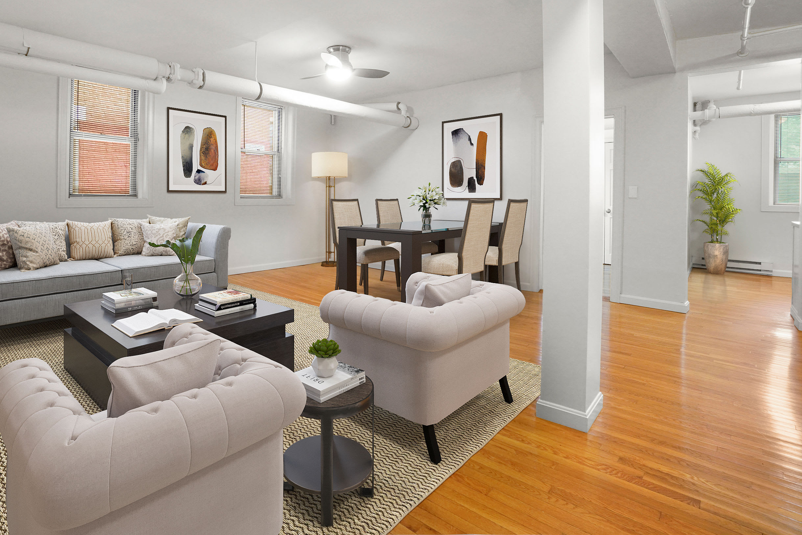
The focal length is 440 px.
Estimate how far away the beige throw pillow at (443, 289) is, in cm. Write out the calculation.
Edge pixels: (405, 289), (470, 290)
Physical size ≈ 30.1 cm
Size in pixels = √((470 − 405)² + (290 − 289)²) = 65 px
Depth = focal length × physical size ÷ size in pixels = 440 × 30.1 ÷ 65 = 203.8 cm
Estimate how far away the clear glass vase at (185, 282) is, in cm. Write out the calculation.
Edge pixels: (187, 263), (187, 296)
Physical size ≈ 22.5 cm
Size in pixels = 296 − 263 = 33 px
Depth = focal length × physical size ÷ size in pixels = 440 × 22.5 ÷ 33 = 300.0 cm
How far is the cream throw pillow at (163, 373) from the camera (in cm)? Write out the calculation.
Edge pixels: (112, 388), (219, 351)
Physical size ≈ 28.4 cm
Size in pixels = √((219 − 112)² + (388 − 351)²) = 113 px
Depth = focal length × physical size ÷ size in pixels = 440 × 28.4 ÷ 113 = 110.6 cm
